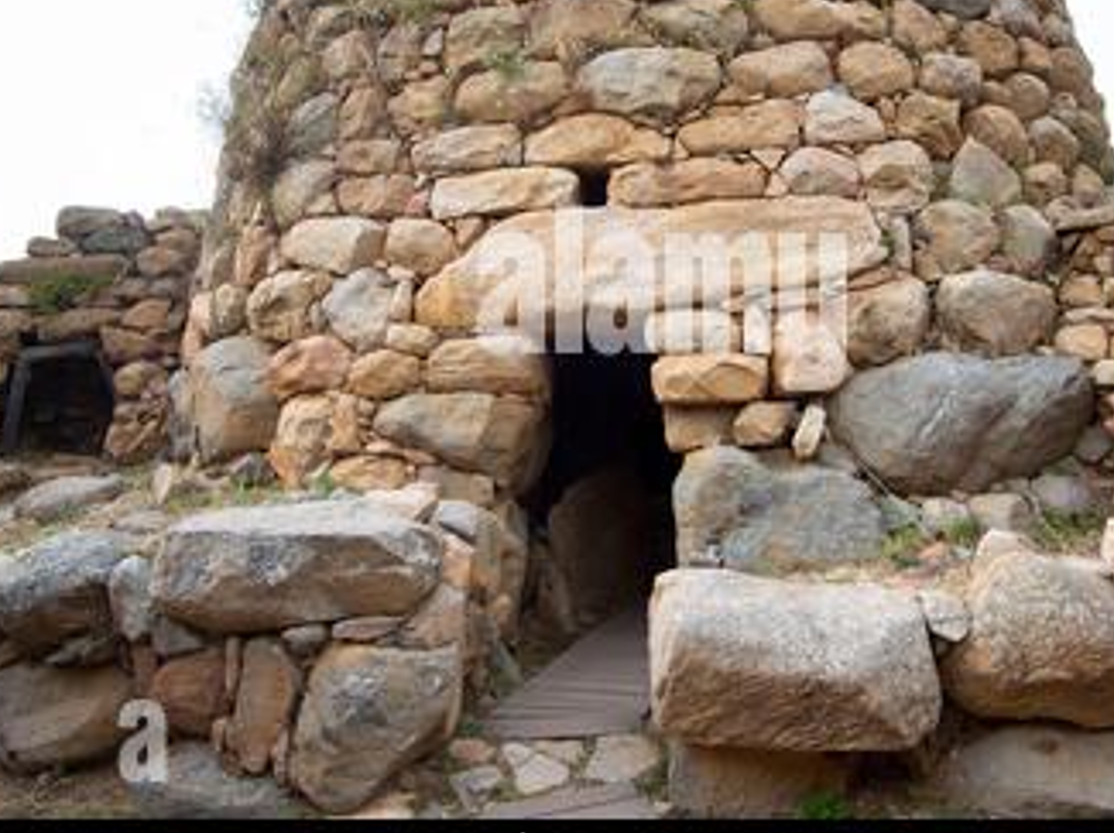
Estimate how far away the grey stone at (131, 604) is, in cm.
288.7
